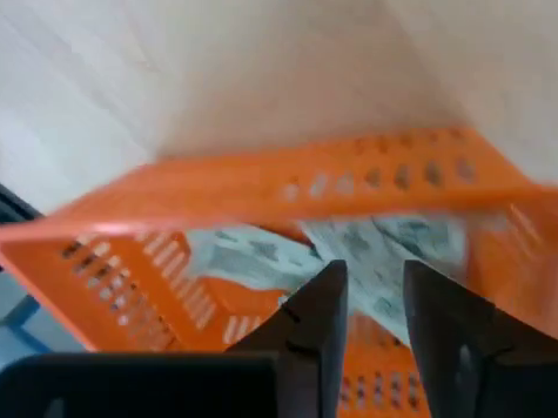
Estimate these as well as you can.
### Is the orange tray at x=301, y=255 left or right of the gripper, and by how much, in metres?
0.025 metres to the left

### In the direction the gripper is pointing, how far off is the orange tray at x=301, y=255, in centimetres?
~4.5 centimetres

